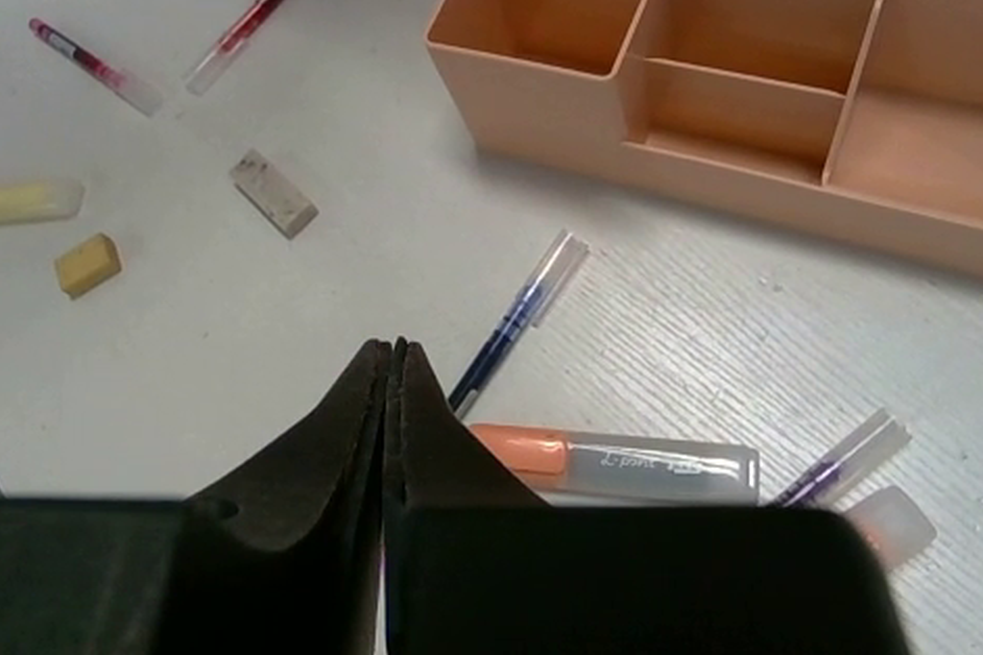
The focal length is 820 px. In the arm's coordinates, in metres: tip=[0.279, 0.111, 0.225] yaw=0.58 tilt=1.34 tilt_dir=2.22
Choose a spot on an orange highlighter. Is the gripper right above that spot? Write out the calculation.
Orange highlighter: pixel (568, 466)
Spot straight below the gripper: (560, 525)
Error right in the picture ≈ 0.006 m
Error up in the picture ≈ 0.021 m
Picture right, in the arm's axes = (cos(yaw), sin(yaw)) = (cos(0.58), sin(0.58)) = (0.836, 0.548)
Picture up, in the arm's axes = (-sin(yaw), cos(yaw)) = (-0.548, 0.836)
Move = error right × picture right + error up × picture up = 0.006 × (0.836, 0.548) + 0.021 × (-0.548, 0.836) = (-0.006, 0.021) m
New position = tip + move = (0.279, 0.111) + (-0.006, 0.021) = (0.273, 0.132) m
Length of the move = √((-0.006)² + 0.021²) = 0.022 m
Lined up (within 0.02 m)? 0.022 ≥ 0.02, so no
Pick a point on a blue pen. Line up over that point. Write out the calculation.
Blue pen: pixel (568, 249)
Spot straight below the gripper: (560, 525)
Error right in the picture ≈ 0.012 m
Error up in the picture ≈ 0.122 m
Picture right, in the arm's axes = (cos(yaw), sin(yaw)) = (cos(0.58), sin(0.58)) = (0.836, 0.548)
Picture up, in the arm's axes = (-sin(yaw), cos(yaw)) = (-0.548, 0.836)
Move = error right × picture right + error up × picture up = 0.012 × (0.836, 0.548) + 0.122 × (-0.548, 0.836) = (-0.057, 0.109) m
New position = tip + move = (0.279, 0.111) + (-0.057, 0.109) = (0.222, 0.220) m
Length of the move = √((-0.057)² + 0.109²) = 0.123 m
Lined up already (within 0.02 m)? 0.123 ≥ 0.02, so no
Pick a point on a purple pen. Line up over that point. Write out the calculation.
Purple pen: pixel (879, 437)
Spot straight below the gripper: (560, 525)
Error right in the picture ≈ 0.124 m
Error up in the picture ≈ 0.027 m
Picture right, in the arm's axes = (cos(yaw), sin(yaw)) = (cos(0.58), sin(0.58)) = (0.836, 0.548)
Picture up, in the arm's axes = (-sin(yaw), cos(yaw)) = (-0.548, 0.836)
Move = error right × picture right + error up × picture up = 0.124 × (0.836, 0.548) + 0.027 × (-0.548, 0.836) = (0.089, 0.091) m
New position = tip + move = (0.279, 0.111) + (0.089, 0.091) = (0.368, 0.202) m
Length of the move = √(0.089² + 0.091²) = 0.127 m
Lined up already (within 0.02 m)? 0.127 ≥ 0.02, so no
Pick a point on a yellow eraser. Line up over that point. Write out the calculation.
Yellow eraser: pixel (90, 263)
Spot straight below the gripper: (560, 525)
Error right in the picture ≈ -0.248 m
Error up in the picture ≈ 0.146 m
Picture right, in the arm's axes = (cos(yaw), sin(yaw)) = (cos(0.58), sin(0.58)) = (0.836, 0.548)
Picture up, in the arm's axes = (-sin(yaw), cos(yaw)) = (-0.548, 0.836)
Move = error right × picture right + error up × picture up = -0.248 × (0.836, 0.548) + 0.146 × (-0.548, 0.836) = (-0.287, -0.014) m
New position = tip + move = (0.279, 0.111) + (-0.287, -0.014) = (-0.008, 0.097) m
Length of the move = √((-0.287)² + (-0.014)²) = 0.287 m
Lined up already (within 0.02 m)? 0.287 ≥ 0.02, so no
